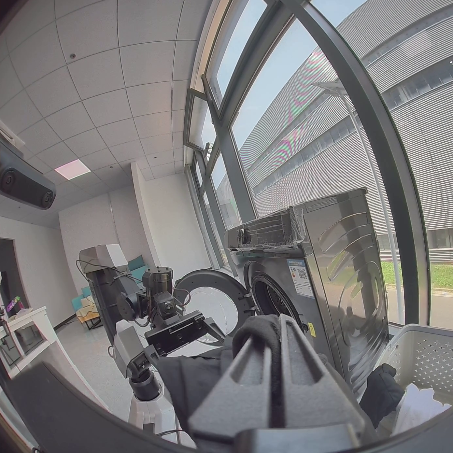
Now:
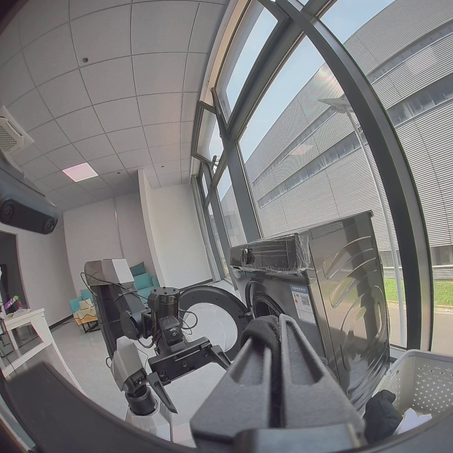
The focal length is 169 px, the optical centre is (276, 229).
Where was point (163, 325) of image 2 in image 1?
[157, 300]
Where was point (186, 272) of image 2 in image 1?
[184, 262]
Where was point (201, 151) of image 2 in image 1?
[193, 140]
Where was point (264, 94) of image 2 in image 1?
[255, 78]
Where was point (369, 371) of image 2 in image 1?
[369, 348]
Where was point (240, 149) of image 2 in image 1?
[234, 136]
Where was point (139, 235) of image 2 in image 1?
[135, 229]
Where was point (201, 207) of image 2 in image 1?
[196, 196]
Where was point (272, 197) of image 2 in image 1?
[268, 184]
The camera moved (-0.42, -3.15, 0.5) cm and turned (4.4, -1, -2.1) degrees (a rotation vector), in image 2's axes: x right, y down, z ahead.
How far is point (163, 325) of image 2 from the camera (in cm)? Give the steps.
In image 1: (157, 300)
Lens distortion: too large to triangulate
Depth ~ 21.5 cm
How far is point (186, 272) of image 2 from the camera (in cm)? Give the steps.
In image 1: (184, 262)
Lens distortion: too large to triangulate
Depth ~ 408.2 cm
